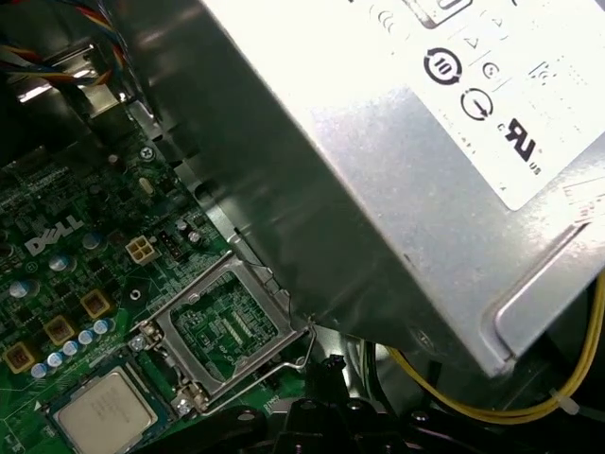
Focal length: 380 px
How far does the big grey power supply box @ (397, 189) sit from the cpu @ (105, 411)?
The 3D distance between the cpu @ (105, 411) and the big grey power supply box @ (397, 189) comes to 0.169 m.

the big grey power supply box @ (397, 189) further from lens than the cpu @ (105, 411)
Nope

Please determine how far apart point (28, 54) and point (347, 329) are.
distance from point (28, 54) to point (347, 329) is roughly 0.152 m

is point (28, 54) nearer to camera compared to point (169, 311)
Yep

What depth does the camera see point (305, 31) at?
In camera coordinates, point (305, 31) has a depth of 0.058 m.

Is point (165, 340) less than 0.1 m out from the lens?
Nope

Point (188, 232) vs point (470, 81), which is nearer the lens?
Between point (470, 81) and point (188, 232), the nearer to the camera turns out to be point (470, 81).

